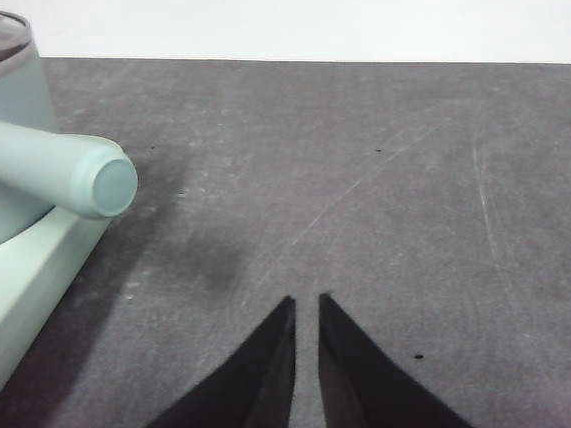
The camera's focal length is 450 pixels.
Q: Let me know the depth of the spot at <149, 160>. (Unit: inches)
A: 17.0
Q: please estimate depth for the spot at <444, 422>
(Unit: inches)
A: 2.7
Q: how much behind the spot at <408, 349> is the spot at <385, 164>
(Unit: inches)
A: 6.7
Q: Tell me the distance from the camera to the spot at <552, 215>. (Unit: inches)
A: 13.9
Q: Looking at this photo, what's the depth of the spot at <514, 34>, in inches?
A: 25.1
